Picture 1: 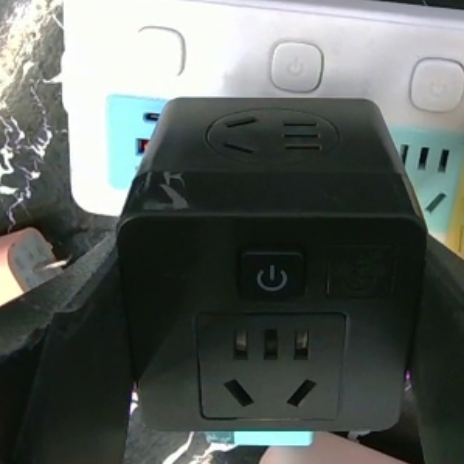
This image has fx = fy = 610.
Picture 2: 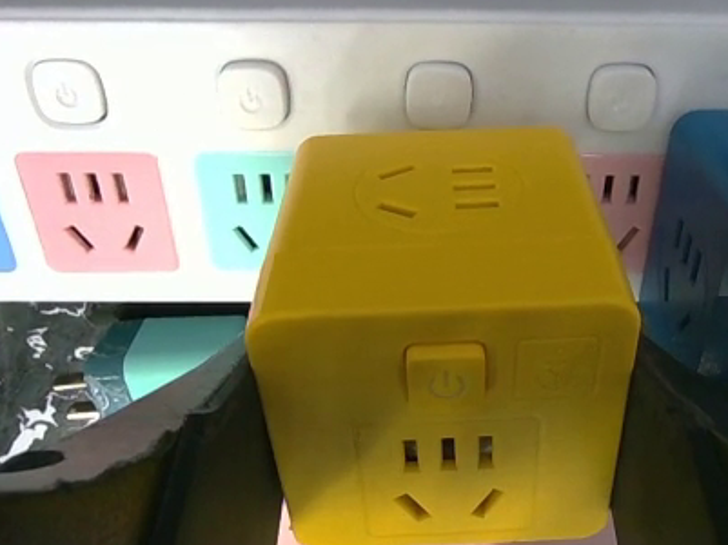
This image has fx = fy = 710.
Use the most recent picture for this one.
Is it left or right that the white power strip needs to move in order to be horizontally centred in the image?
Right.
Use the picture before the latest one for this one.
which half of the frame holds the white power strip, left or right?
Right.
